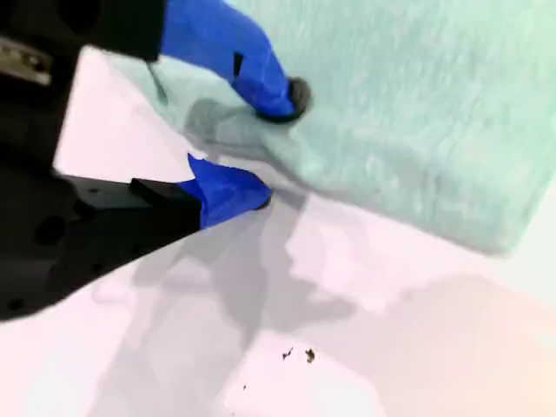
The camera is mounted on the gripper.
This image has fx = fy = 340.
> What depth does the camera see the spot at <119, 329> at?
~142 mm
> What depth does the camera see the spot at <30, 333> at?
~170 mm
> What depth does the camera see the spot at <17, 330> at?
~175 mm
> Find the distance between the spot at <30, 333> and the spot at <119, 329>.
~66 mm
